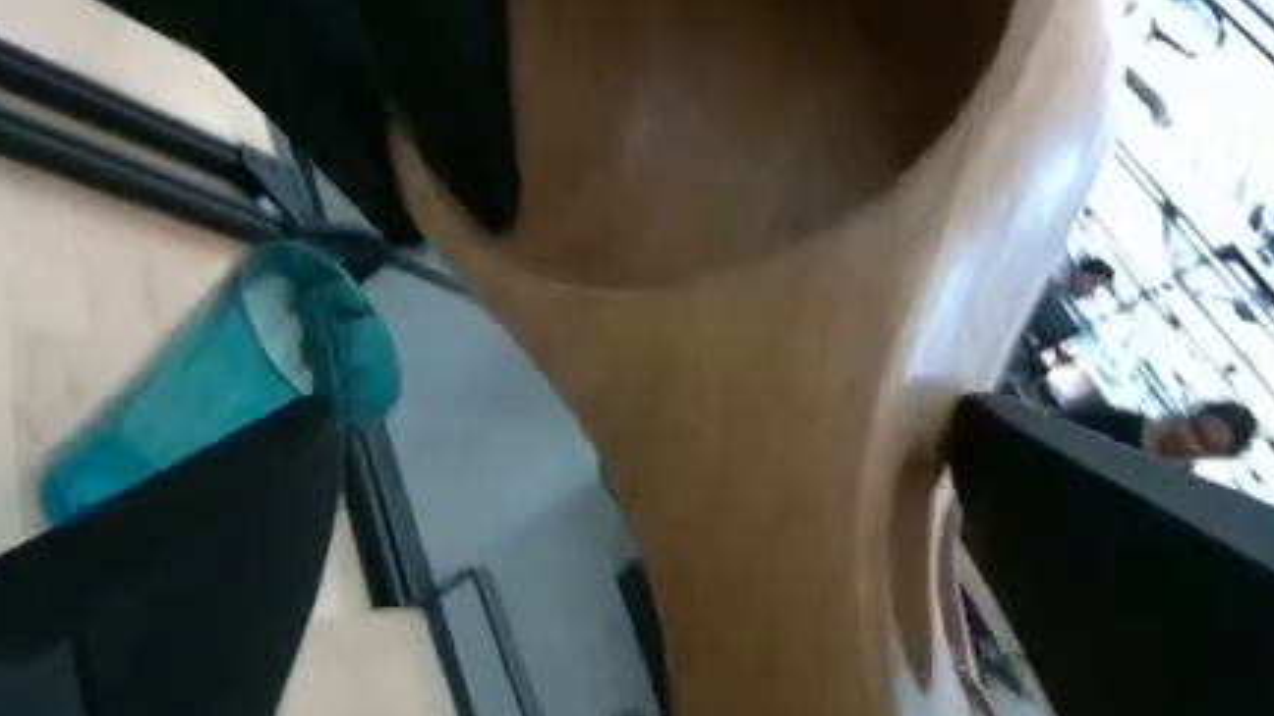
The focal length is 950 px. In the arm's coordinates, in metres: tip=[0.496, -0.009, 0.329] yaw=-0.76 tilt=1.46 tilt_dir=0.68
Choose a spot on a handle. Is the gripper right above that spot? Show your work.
Handle: pixel (844, 561)
Spot straight below the gripper: (644, 432)
Error right in the image: about 0.011 m
Error up in the image: about -0.020 m
Image right, in the arm's axes = (cos(yaw), sin(yaw)) = (cos(-0.76), sin(-0.76)) = (0.725, -0.689)
Image up, in the arm's axes = (-sin(yaw), cos(yaw)) = (0.689, 0.725)
Move = error right * image right + error up * image up = 0.011 * (0.725, -0.689) + (-0.020) * (0.689, 0.725) = (-0.006, -0.022) m
New position = tip + move = (0.496, -0.009) + (-0.006, -0.022) = (0.490, -0.031) m
Length of the move = sqrt((-0.006)^2 + (-0.022)^2) = 0.023 m
Lined up (within 0.02 m)? 0.023 >= 0.02, so no
